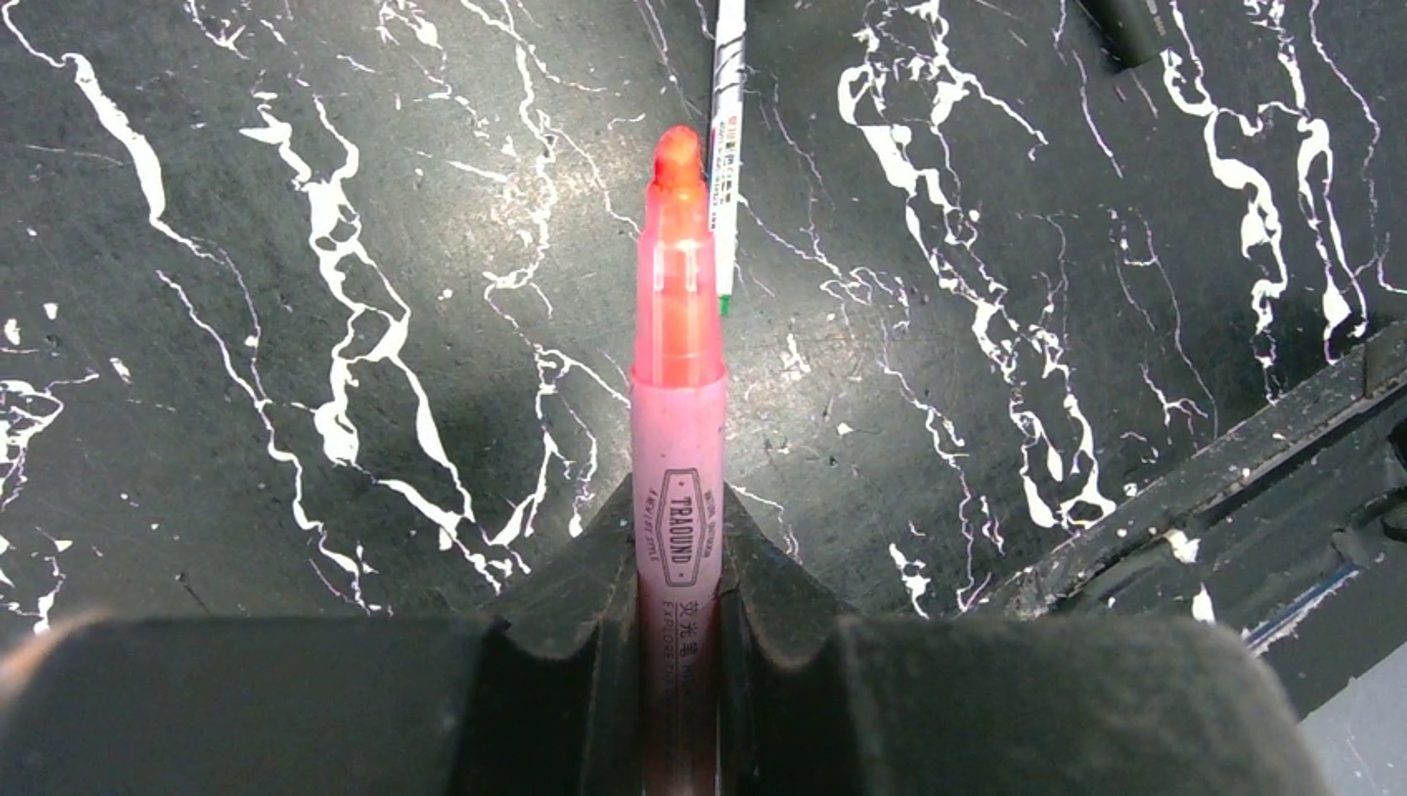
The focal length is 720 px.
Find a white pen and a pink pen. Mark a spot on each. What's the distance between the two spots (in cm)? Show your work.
White pen: pixel (725, 128), depth ~ 24.4 cm
Pink pen: pixel (676, 372), depth ~ 7.9 cm
Offset across the image ~ 9.1 cm
Depth offset = 24.4 - 7.9 = 16.5 cm
Total distance = sqrt(offset across the image**2 + depth offset**2) = sqrt(9.1**2 + 16.5**2) = 18.8 cm
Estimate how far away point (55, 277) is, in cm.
20.9
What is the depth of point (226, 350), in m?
0.222
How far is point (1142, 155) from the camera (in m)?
0.296
